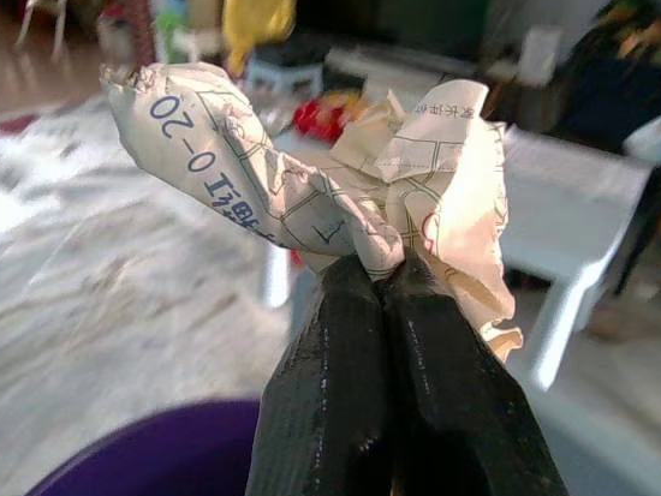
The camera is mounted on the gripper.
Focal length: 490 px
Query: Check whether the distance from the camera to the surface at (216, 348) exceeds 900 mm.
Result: Yes
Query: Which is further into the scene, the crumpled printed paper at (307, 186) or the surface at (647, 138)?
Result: The surface at (647, 138)
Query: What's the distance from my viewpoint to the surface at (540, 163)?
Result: 1038 mm
